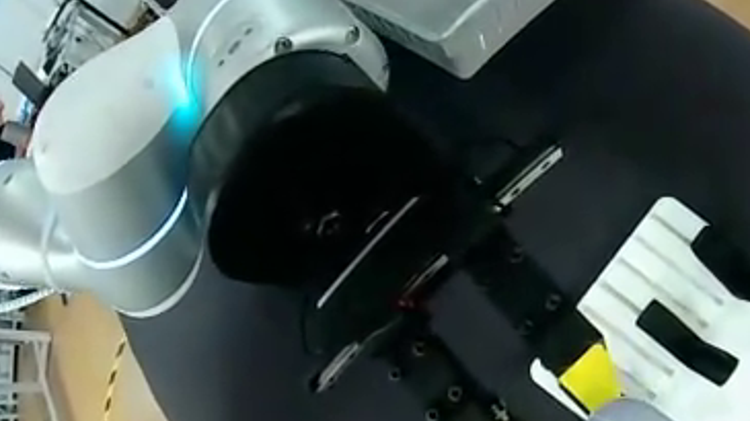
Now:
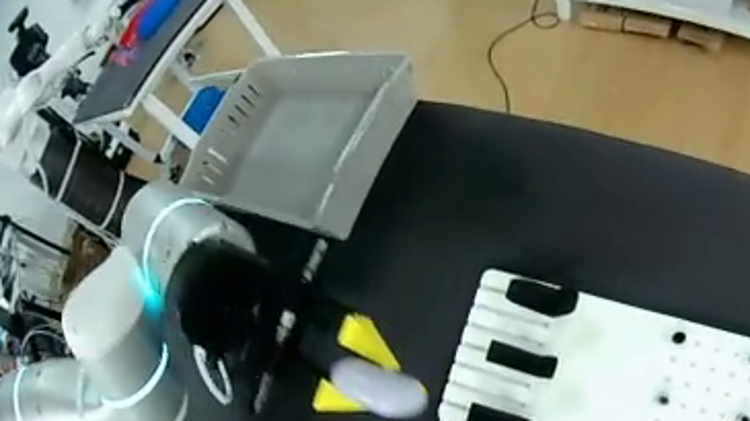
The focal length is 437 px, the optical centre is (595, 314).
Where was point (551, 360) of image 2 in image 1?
[727, 358]
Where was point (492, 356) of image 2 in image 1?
[644, 321]
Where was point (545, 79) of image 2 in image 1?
hidden
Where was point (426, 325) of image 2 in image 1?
[561, 241]
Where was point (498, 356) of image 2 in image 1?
[652, 323]
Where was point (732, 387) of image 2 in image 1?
out of view
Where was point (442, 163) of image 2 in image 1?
[636, 37]
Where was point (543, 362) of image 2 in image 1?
[712, 358]
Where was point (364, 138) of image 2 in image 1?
out of view
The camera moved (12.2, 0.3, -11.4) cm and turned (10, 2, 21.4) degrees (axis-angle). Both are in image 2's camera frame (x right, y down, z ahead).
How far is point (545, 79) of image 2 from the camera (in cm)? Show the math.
In image 1: hidden, so can't triangulate
Estimated depth ≈ 140.2 cm
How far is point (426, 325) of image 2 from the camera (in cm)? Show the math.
In image 1: (561, 241)
Lens distortion: too large to triangulate
Estimated depth ≈ 41.8 cm
